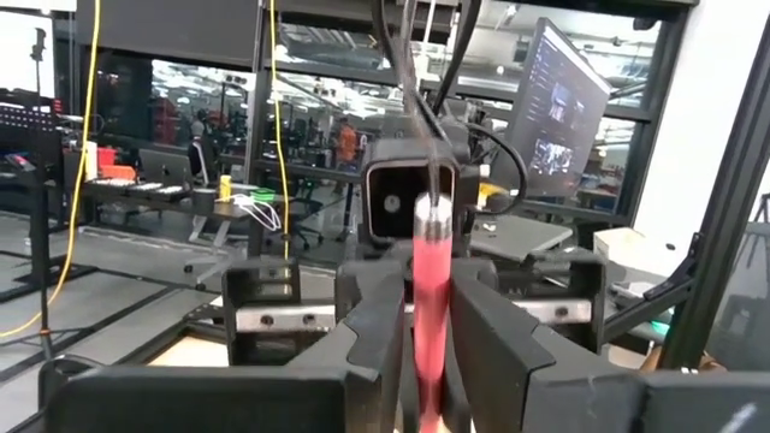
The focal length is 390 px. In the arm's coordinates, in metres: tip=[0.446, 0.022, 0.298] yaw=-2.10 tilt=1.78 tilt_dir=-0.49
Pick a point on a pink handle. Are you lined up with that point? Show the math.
Pink handle: at (430, 350)
Spot straight below the gripper: (417, 325)
Gap right in the picture ≈ 0.005 m
Gap up in the picture ≈ -0.002 m
Picture right, in the arm's axes = (cos(yaw), sin(yaw)) = (cos(-2.10), sin(-2.10)) = (-0.505, -0.863)
Picture up, in the arm's axes = (-sin(yaw), cos(yaw)) = (0.863, -0.505)
Move = gap right × picture right + gap up × picture up = 0.005 × (-0.505, -0.863) + (-0.002) × (0.863, -0.505) = (-0.004, -0.003) m
Goal = tip + move = (0.446, 0.022) + (-0.004, -0.003) = (0.442, 0.019) m
Distance to move = √((-0.004)² + (-0.003)²) = 0.005 m
Lined up (within 0.02 m)? 0.005 < 0.02, so yes
